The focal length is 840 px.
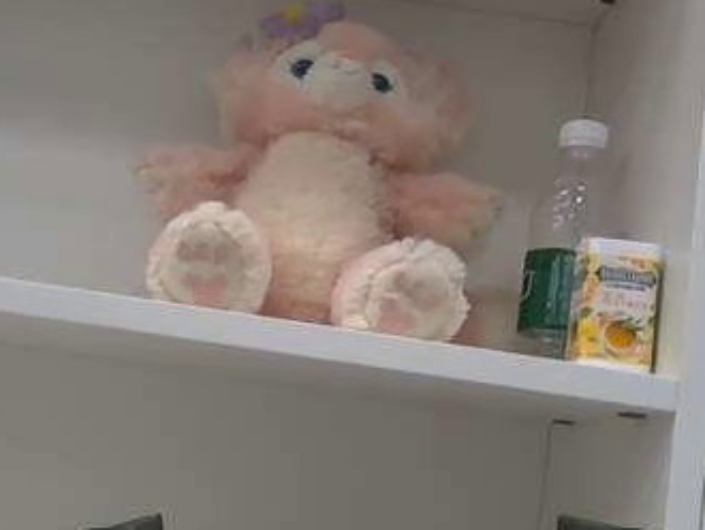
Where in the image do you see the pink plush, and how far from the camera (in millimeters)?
(308, 174), 567 millimeters

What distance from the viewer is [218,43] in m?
0.724

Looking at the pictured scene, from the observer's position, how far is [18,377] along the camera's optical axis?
0.658m

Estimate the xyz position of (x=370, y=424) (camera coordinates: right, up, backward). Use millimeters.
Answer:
(14, -128, -663)

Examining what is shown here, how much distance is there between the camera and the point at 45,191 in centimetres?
69.3

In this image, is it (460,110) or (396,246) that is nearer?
(396,246)

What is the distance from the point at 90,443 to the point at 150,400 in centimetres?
5.8

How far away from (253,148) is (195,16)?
191 millimetres

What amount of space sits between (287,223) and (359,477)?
229 mm

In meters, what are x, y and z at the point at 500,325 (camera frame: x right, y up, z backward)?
(0.114, -0.048, -0.648)

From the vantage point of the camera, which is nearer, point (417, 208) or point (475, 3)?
point (417, 208)

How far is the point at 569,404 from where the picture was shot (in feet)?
1.607

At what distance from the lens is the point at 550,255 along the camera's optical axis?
55.2cm

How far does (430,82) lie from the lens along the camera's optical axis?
2.112 ft

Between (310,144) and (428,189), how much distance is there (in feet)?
0.285

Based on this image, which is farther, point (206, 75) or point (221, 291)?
point (206, 75)

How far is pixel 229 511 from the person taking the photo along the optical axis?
644 millimetres

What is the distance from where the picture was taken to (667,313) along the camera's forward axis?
1.562ft
